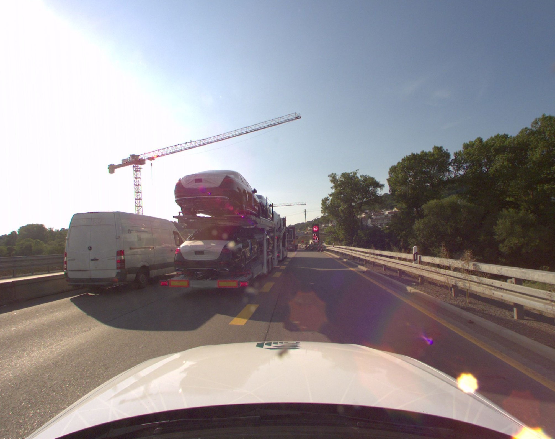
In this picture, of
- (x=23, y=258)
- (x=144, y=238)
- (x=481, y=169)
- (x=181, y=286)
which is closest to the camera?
(x=181, y=286)

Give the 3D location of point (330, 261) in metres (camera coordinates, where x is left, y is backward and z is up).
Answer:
(-3.75, -18.94, -2.98)

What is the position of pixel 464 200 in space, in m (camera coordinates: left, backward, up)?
(-43.72, -64.01, 4.21)

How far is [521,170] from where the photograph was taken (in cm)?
5572

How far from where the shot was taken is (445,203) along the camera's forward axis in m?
58.5

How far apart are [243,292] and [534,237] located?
59.7m

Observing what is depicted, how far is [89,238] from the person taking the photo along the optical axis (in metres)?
7.65

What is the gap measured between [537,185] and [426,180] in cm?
2021

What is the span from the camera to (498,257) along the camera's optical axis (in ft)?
170

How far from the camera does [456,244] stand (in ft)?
188

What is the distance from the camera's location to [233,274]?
752cm

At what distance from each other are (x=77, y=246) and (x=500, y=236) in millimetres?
64056

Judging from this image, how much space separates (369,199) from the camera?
260 feet

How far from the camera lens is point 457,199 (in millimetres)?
57493

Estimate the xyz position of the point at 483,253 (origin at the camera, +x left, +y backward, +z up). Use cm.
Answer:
(-4740, -6195, -779)

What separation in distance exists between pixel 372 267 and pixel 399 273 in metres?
2.85

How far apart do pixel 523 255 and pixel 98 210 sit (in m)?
78.5

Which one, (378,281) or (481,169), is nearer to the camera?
(378,281)

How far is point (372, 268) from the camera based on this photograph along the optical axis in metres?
13.2

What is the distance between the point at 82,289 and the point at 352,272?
10317mm

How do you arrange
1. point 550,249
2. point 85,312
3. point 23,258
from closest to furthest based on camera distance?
point 85,312, point 23,258, point 550,249

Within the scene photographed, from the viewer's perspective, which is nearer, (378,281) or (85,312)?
(85,312)
